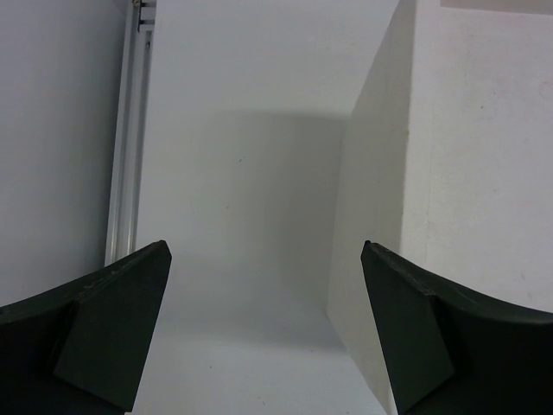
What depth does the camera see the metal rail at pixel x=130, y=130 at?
roughly 51.3 centimeters
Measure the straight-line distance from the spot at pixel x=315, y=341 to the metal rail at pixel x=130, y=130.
roughly 40.5 centimeters
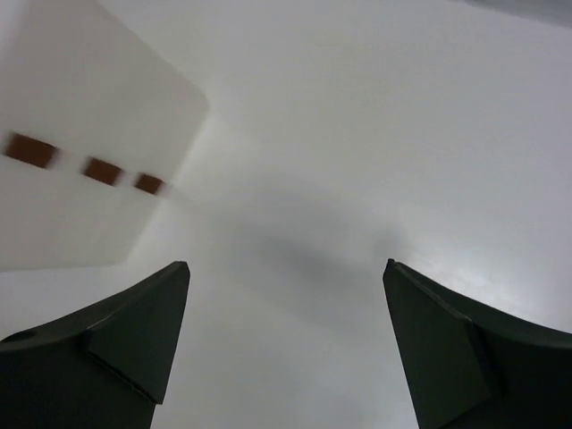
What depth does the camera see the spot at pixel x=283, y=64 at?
roughly 44.0 centimeters
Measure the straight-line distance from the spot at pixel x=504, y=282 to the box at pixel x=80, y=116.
roughly 44.7 centimeters
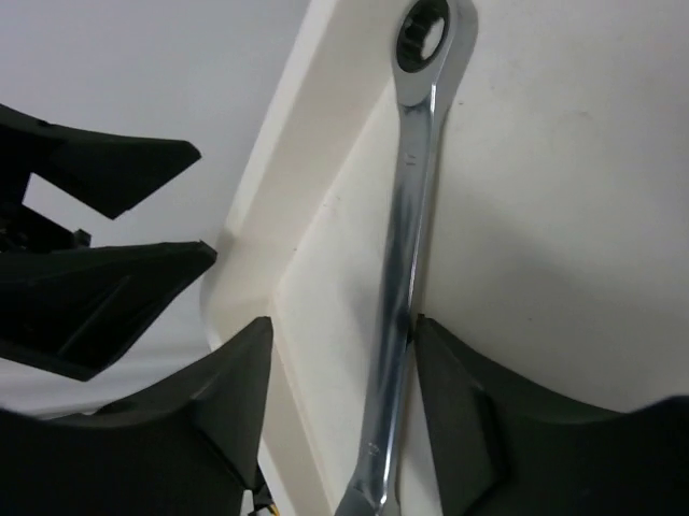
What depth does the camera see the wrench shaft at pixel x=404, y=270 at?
roughly 16.1 centimeters
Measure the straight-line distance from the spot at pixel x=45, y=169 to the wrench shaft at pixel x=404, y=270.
roughly 21.8 centimeters
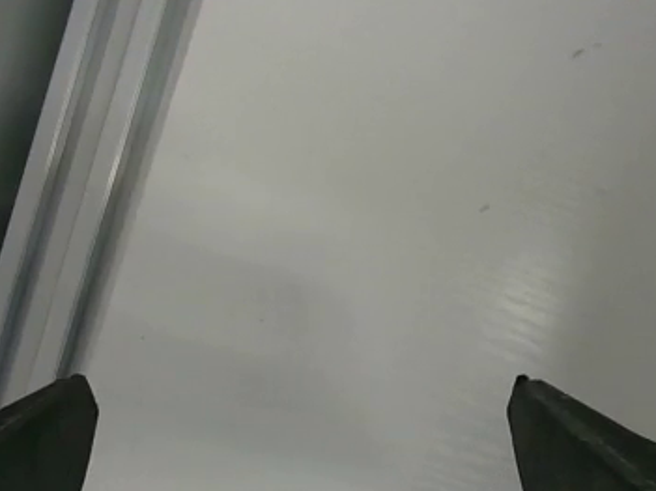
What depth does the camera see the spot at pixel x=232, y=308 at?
roughly 27.8 centimeters
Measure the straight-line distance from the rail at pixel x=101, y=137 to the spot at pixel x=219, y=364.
roughly 10.6 centimeters
